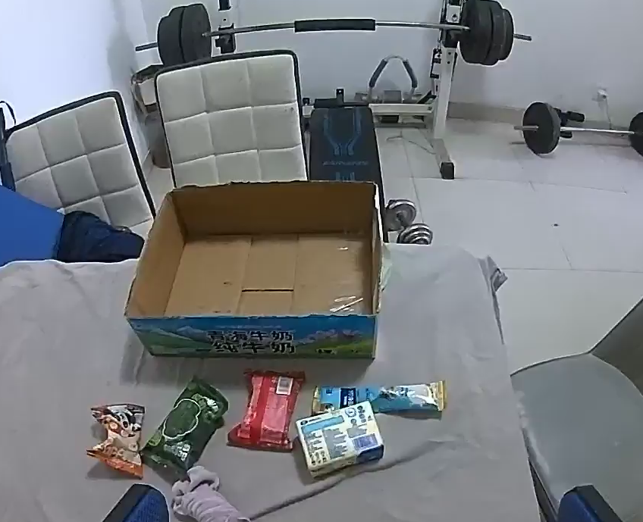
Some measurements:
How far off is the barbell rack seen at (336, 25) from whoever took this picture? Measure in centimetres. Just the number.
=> 165.7
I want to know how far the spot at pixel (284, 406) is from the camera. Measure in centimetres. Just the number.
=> 47.6
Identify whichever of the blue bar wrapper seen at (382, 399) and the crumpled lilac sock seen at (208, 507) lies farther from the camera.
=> blue bar wrapper
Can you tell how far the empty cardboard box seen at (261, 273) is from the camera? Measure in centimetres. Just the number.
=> 63.1
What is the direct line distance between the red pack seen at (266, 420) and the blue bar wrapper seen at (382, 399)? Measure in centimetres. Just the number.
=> 12.4
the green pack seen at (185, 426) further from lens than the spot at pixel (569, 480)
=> no
